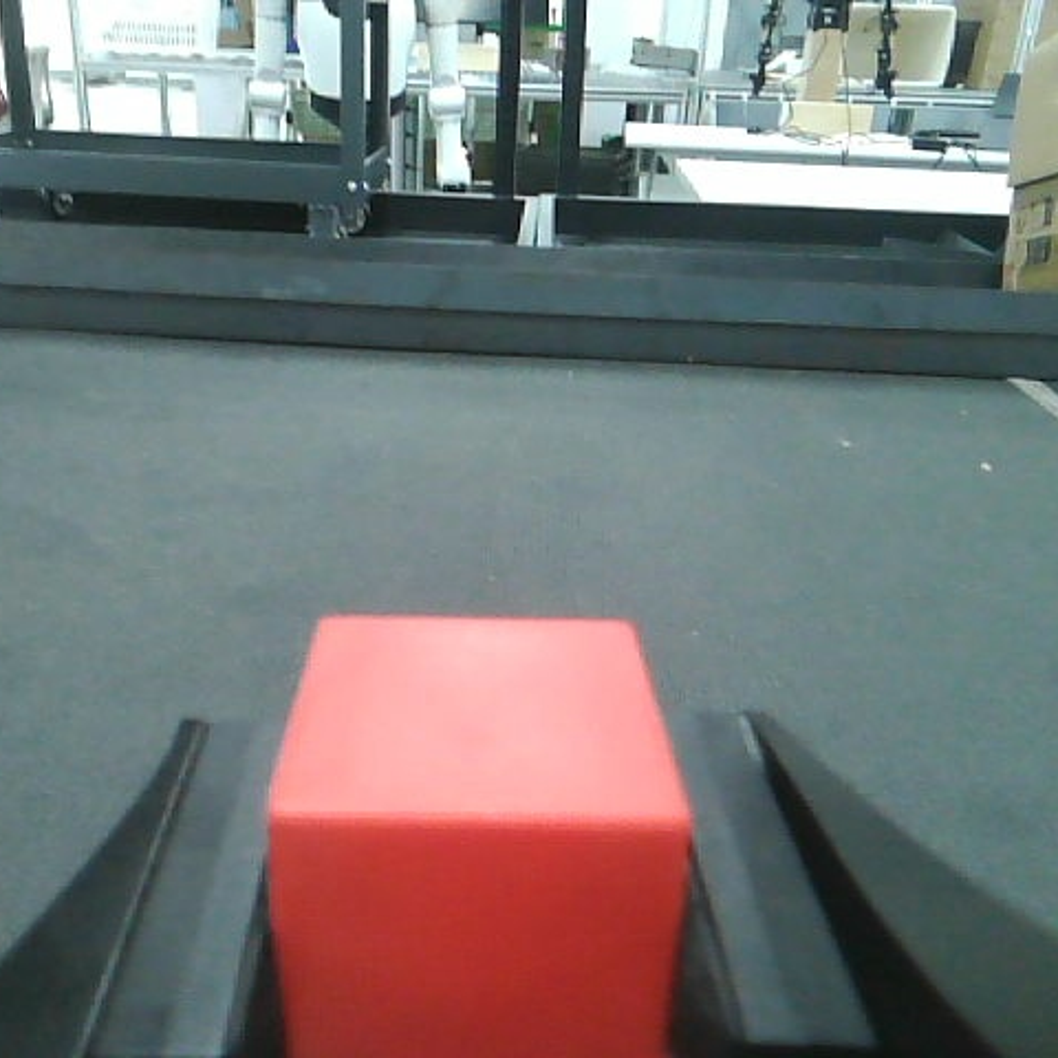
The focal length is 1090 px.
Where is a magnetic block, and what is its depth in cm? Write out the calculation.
Location: (483, 814)
Edge pixels: (270, 837), (691, 837)
Span in pixels = 691 - 270 = 421 px
Actual span ≈ 3.3 cm
Distance = focal length × actual span / span in pixels = 1090 × 3.3 / 421 = 8.5 cm
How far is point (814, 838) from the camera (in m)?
0.090
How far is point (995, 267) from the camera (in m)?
1.179
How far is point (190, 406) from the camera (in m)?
0.841
